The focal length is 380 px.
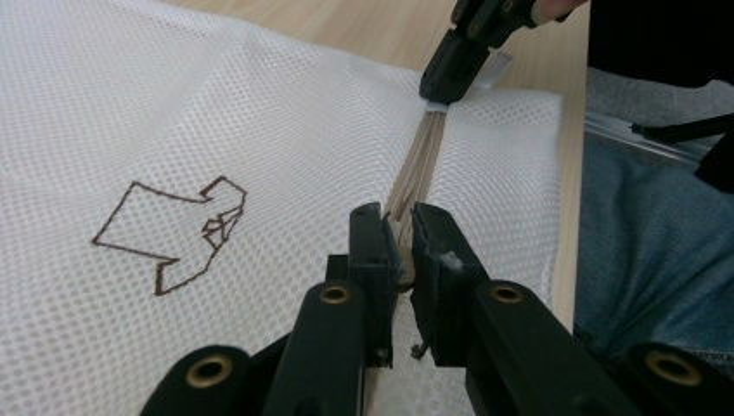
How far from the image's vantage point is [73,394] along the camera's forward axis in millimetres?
138

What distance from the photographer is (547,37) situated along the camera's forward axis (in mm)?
295

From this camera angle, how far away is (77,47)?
0.233 metres

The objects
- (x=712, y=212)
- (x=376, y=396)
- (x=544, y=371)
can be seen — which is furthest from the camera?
(x=712, y=212)

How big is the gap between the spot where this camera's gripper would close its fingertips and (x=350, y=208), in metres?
0.082

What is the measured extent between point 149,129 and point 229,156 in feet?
0.157

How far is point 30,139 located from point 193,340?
0.143 meters

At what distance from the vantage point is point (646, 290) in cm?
26.0

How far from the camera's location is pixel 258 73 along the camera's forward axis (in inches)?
9.39

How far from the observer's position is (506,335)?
0.060m

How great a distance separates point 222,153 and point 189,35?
0.106 meters

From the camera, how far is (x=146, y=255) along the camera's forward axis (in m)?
0.169

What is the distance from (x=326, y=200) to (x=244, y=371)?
0.460 feet

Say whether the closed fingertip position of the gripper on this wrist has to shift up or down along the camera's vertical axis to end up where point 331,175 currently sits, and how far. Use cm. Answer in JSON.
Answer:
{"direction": "up", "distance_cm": 2.5}

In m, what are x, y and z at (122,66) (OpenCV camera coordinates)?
(-0.151, -0.087, 0.230)

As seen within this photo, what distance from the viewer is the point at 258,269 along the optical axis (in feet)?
0.564

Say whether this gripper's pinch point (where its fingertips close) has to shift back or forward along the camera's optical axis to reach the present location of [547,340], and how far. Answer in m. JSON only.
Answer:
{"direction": "back", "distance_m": 0.055}

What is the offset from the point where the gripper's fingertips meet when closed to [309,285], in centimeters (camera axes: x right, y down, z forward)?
(-3.6, 2.7, 5.7)

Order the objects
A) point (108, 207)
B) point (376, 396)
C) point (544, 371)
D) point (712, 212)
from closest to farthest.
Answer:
point (544, 371), point (376, 396), point (108, 207), point (712, 212)

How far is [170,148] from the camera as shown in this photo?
201mm

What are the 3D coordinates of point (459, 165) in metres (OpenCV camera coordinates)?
(0.051, -0.023, 0.206)

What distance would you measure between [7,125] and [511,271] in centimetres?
27.0

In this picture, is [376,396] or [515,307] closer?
[515,307]

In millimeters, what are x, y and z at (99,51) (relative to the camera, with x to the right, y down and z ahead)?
(-168, -99, 234)

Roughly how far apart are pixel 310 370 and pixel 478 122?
0.645 ft

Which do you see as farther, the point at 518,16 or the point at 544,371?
the point at 518,16
